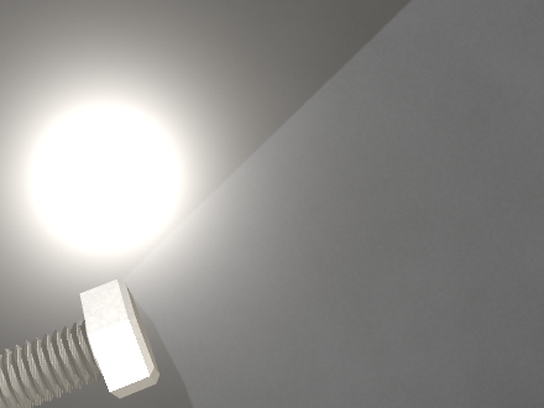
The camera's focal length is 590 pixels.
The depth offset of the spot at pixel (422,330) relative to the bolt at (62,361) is 35 mm.
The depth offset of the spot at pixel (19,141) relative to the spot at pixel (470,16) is -24 mm.
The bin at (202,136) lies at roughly 120 mm from the camera.
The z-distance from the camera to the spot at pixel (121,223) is 117 mm.
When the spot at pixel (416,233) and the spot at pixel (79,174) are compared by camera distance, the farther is the spot at pixel (416,233).
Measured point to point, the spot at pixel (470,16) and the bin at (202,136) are 65 mm apart.
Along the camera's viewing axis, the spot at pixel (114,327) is 100 mm out.
